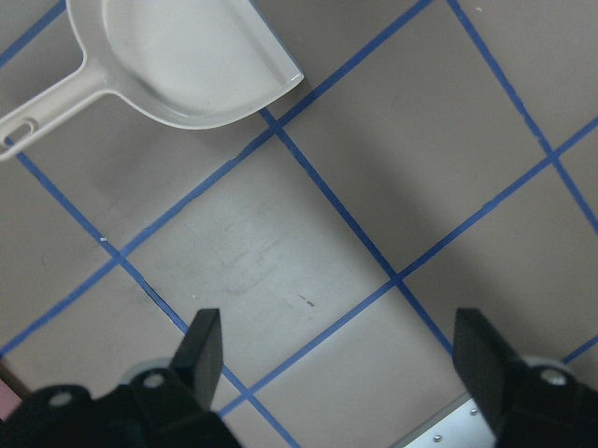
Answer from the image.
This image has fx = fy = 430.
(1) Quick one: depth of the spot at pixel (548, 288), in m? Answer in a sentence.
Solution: The spot at pixel (548, 288) lies at roughly 0.544 metres from the camera.
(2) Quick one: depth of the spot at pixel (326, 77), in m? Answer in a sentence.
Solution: The spot at pixel (326, 77) lies at roughly 0.489 metres from the camera.
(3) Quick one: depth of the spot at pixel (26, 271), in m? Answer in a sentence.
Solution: The spot at pixel (26, 271) lies at roughly 0.492 metres from the camera.
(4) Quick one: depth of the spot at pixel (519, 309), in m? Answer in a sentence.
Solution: The spot at pixel (519, 309) lies at roughly 0.545 metres from the camera.
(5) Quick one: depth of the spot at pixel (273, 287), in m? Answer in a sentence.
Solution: The spot at pixel (273, 287) lies at roughly 0.522 metres from the camera.
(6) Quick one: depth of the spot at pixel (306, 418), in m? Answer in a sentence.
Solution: The spot at pixel (306, 418) lies at roughly 0.543 metres from the camera.
